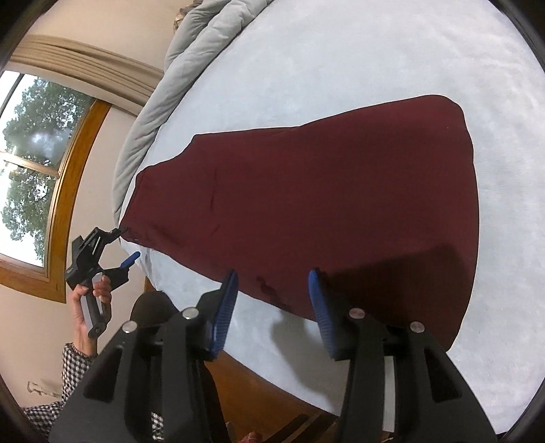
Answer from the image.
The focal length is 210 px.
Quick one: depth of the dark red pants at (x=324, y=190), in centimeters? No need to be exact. Around 16 centimeters.
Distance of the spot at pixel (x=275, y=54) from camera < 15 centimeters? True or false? False.
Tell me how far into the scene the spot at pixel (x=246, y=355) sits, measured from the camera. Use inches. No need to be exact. Around 8 inches.
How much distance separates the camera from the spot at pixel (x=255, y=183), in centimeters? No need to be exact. Around 21 centimeters.
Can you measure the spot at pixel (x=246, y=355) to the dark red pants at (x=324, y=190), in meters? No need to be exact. Around 0.19 meters.
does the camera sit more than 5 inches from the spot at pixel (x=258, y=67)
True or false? True.
